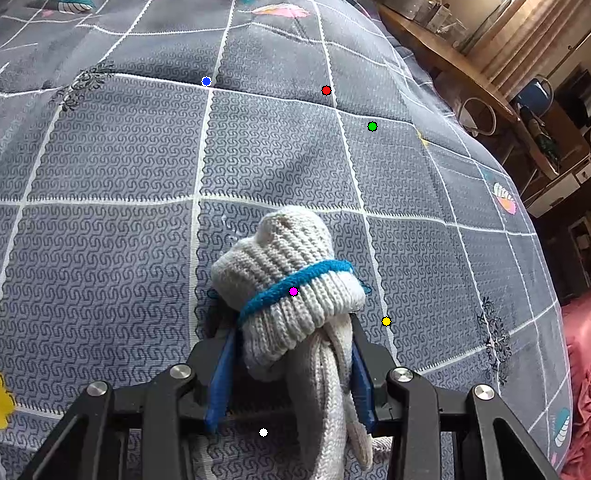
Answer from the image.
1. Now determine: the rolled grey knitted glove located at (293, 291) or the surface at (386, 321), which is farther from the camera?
The surface at (386, 321)
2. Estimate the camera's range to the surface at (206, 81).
~183 mm
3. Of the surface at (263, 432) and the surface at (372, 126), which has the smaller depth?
The surface at (263, 432)
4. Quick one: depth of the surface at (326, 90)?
~228 mm
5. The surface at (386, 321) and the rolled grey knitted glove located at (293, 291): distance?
~82 mm
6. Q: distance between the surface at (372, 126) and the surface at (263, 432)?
~240 mm
